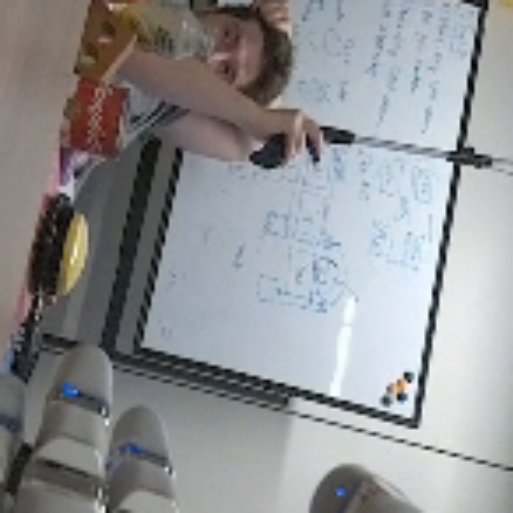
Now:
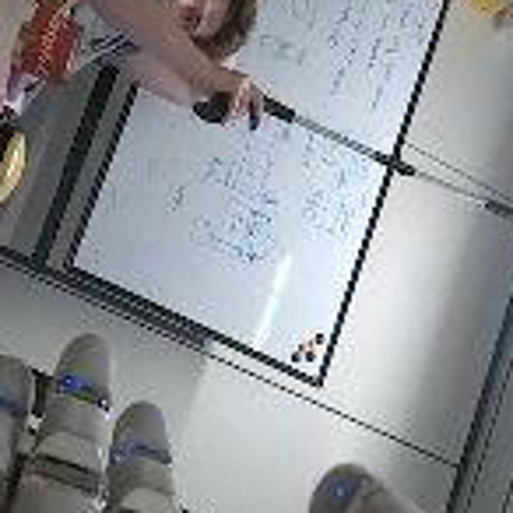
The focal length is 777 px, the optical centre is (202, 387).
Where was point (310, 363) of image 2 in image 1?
[403, 404]
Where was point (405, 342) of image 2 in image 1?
[498, 364]
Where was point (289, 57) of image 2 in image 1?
[330, 95]
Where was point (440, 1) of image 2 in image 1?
[477, 9]
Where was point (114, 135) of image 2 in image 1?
[164, 211]
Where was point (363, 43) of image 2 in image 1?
[404, 67]
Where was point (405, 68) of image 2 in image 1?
[451, 83]
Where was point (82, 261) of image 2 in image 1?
[150, 341]
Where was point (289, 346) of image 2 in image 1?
[377, 389]
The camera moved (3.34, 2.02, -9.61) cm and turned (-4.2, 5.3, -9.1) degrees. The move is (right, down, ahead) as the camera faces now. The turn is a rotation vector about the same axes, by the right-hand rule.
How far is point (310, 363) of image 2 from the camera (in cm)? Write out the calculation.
Match in image 1: (403, 404)
Lens distortion: small
With the camera's turn undone = (403, 404) rotated by (4.2, -5.3, 9.1) degrees = (327, 373)
Disparity in x = 327 - 310 = 17 px
Pixels from centre = 327 - 202 = 125 px
Depth = (focal length * move right - pixels from centre * move ahead) / disparity = (777 * 3.34 - 125 * (-9.61)) / 17 = (2595.18 - (-1201.25)) / 17 = 3796.43 / 17 = 223.3 cm
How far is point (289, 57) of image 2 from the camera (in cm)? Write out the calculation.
Match in image 1: (330, 95)
Lens distortion: small, but non-square pixels can throw off triangulation
Depth ≈ 226.7 cm
